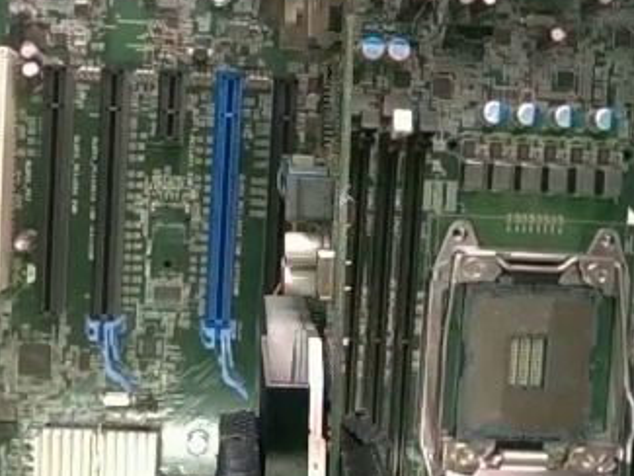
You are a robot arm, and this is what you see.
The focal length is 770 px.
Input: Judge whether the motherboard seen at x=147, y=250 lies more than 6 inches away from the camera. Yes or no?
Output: Yes.
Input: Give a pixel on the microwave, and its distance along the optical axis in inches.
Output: This image doesn't seem to have a microwave in it.
